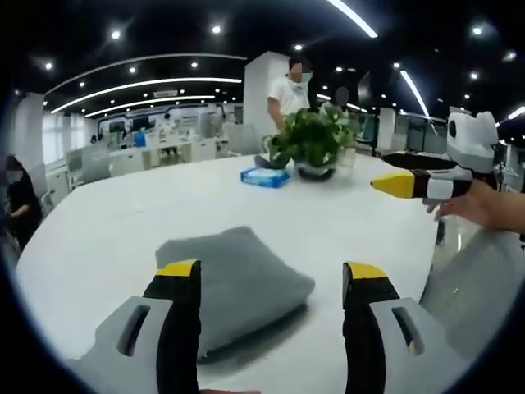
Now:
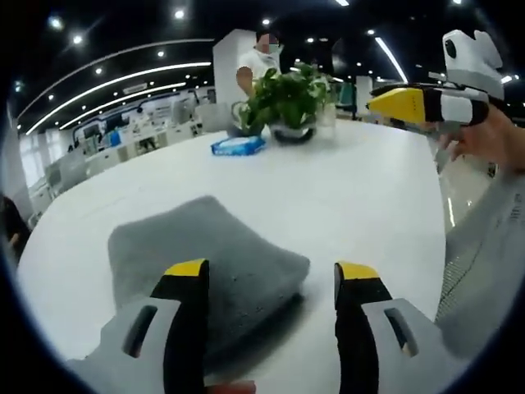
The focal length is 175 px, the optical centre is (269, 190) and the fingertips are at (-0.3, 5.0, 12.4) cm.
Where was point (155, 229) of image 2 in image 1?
[203, 248]
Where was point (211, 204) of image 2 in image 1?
[248, 234]
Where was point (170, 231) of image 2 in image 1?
[216, 251]
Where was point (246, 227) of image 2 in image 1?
[273, 254]
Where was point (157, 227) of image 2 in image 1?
[205, 247]
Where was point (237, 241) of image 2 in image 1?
[263, 263]
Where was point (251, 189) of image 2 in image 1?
[276, 221]
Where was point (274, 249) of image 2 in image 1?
[290, 271]
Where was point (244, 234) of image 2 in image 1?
[270, 259]
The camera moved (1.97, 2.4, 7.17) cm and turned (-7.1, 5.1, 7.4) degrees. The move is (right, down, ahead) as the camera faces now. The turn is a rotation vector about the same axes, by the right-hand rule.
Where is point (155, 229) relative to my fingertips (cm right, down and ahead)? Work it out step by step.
Match in image 1: (203, 248)
Lens distortion: too large to triangulate
Depth by eye ≈ 16.2 cm
Right of the camera ≈ -12.8 cm
Down from the camera ≈ 4.4 cm
Offset = (right, down, depth) − fingertips = (-12.8, 4.4, 16.2) − (-0.3, 5.0, 12.4) = (-12.5, -0.6, 3.8) cm
Between the fingers? no
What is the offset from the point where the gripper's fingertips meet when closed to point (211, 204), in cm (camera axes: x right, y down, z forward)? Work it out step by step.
Match in image 1: (248, 234)
Lens distortion: too large to triangulate
Depth by eye ≈ 21.1 cm
Right of the camera ≈ -7.3 cm
Down from the camera ≈ 1.8 cm
Offset = (right, down, depth) − fingertips = (-7.3, 1.8, 21.1) − (-0.3, 5.0, 12.4) = (-7.0, -3.2, 8.7) cm
Between the fingers? no
